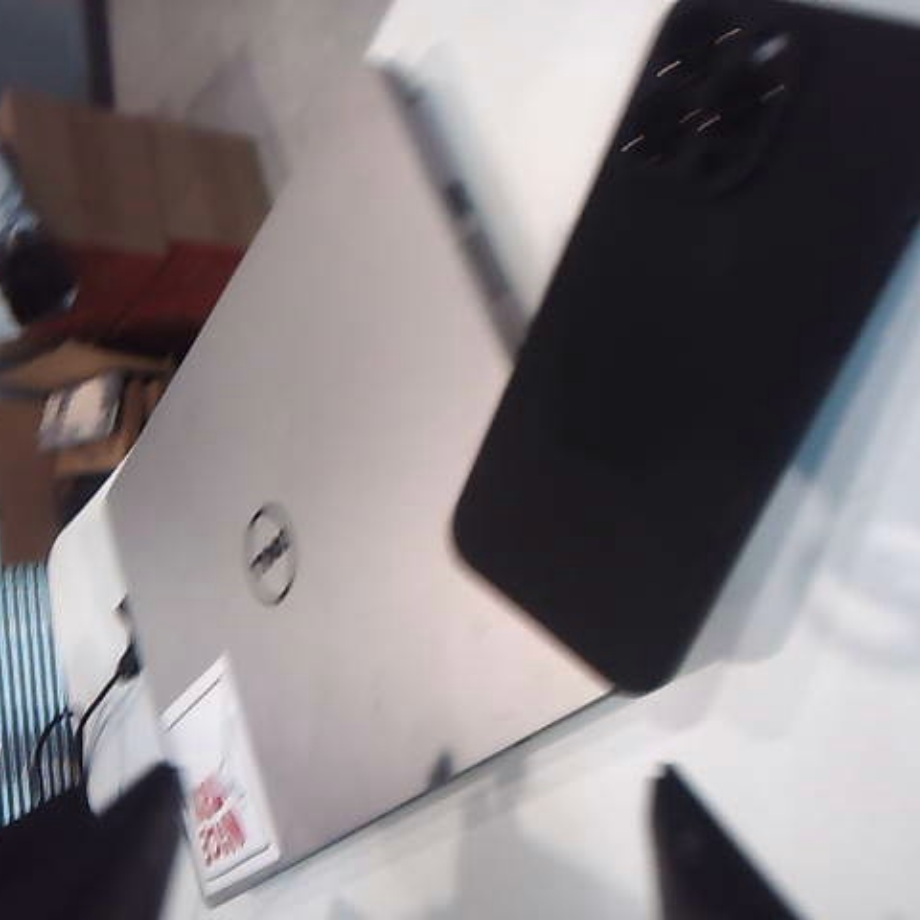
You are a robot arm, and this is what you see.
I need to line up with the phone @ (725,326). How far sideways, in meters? Right 0.058 m.
